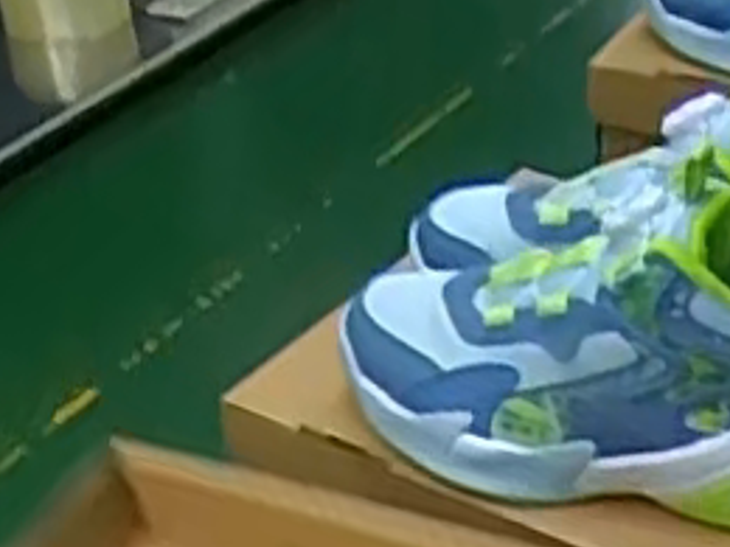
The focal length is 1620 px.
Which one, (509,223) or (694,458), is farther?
(509,223)

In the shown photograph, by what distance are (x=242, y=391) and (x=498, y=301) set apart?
139 mm

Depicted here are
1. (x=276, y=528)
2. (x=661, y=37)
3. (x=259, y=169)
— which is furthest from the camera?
(x=259, y=169)

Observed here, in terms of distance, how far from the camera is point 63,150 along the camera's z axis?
1206mm

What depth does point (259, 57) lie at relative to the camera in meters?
1.29

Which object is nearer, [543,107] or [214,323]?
[214,323]

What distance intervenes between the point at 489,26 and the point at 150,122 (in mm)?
288

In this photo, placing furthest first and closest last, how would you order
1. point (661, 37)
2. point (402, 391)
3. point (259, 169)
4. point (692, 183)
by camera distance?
point (259, 169) > point (661, 37) > point (402, 391) > point (692, 183)

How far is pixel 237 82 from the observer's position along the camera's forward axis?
1.29m

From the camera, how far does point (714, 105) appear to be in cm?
66.6

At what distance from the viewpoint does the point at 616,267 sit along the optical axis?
601mm

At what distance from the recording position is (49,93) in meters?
1.39

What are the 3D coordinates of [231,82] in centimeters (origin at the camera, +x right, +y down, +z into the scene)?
(-10.4, -15.0, 128.8)

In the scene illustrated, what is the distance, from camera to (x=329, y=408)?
0.71 m

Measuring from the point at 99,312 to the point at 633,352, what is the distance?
0.66 meters

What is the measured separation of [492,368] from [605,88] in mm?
415

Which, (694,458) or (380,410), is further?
(380,410)

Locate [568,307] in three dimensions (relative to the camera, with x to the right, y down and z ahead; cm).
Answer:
(7.8, 1.3, 61.5)

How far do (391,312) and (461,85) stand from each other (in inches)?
26.01

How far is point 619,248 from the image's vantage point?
601 millimetres

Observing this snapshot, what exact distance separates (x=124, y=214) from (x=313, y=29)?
21.5 cm

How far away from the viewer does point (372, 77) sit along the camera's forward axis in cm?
131.5

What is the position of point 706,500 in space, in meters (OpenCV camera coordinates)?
(0.130, 0.087, 0.609)
